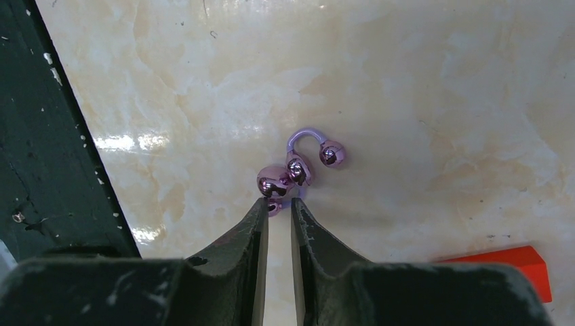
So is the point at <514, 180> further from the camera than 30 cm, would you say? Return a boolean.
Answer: false
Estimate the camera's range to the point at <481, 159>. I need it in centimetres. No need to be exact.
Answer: 13 cm
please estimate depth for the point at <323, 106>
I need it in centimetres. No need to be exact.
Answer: 14 cm
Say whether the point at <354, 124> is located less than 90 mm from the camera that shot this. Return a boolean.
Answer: false
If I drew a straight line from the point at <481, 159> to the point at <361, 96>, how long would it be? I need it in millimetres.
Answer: 63 mm
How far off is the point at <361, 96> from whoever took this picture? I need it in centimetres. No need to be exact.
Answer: 13 cm
